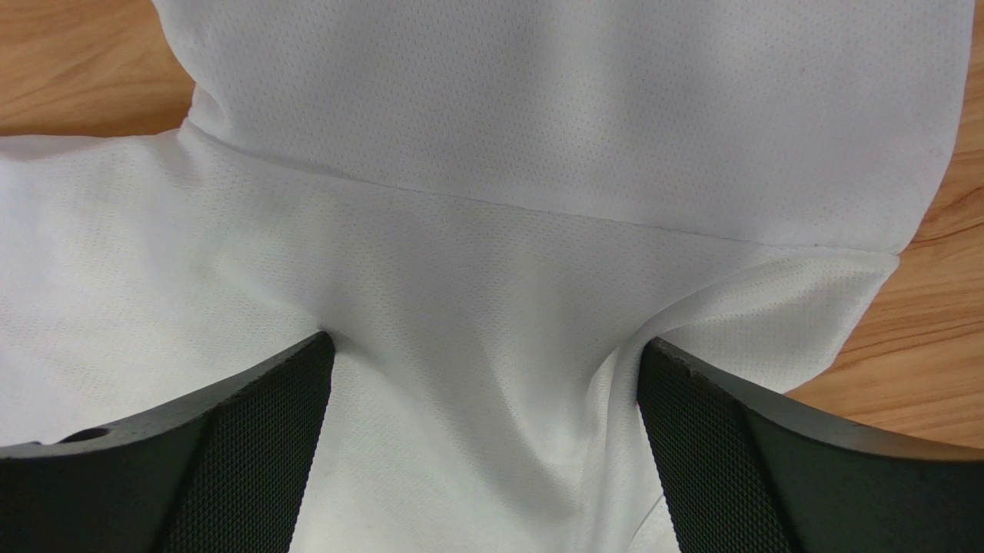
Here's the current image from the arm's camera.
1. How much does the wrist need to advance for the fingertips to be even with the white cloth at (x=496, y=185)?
1.4 cm forward.
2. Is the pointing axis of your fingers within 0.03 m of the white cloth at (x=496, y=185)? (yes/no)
No
